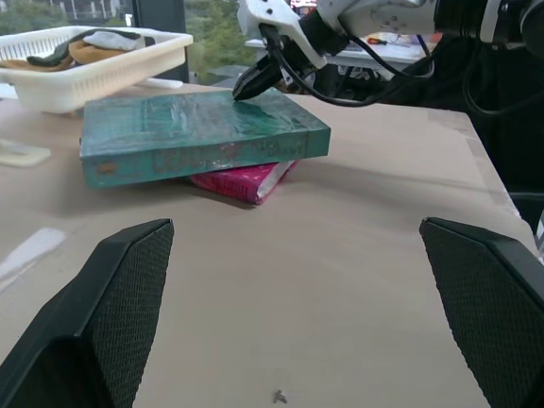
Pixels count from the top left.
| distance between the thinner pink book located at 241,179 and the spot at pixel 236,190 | 0.4 in |
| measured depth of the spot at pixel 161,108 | 16.3 in |
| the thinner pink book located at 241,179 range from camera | 13.6 in |
